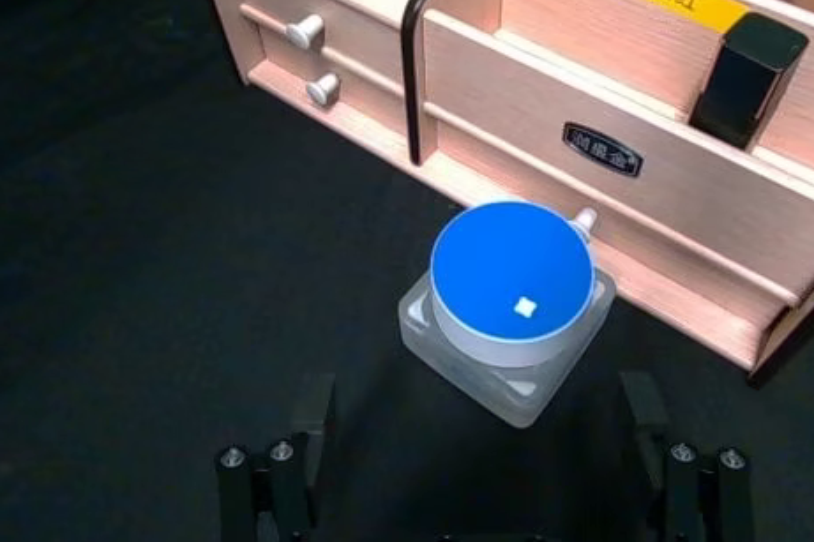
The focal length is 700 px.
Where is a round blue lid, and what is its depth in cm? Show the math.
Location: (512, 267)
Endpoints: (431, 271), (594, 271)
Apparent span = 594 − 431 = 163 px
Physical span ≈ 5.3 cm
Depth = focal length × physical span / apparent span = 700 × 5.3 / 163 = 22.8 cm
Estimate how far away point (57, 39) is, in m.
0.384
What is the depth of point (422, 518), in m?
0.233
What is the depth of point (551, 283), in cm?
22.3
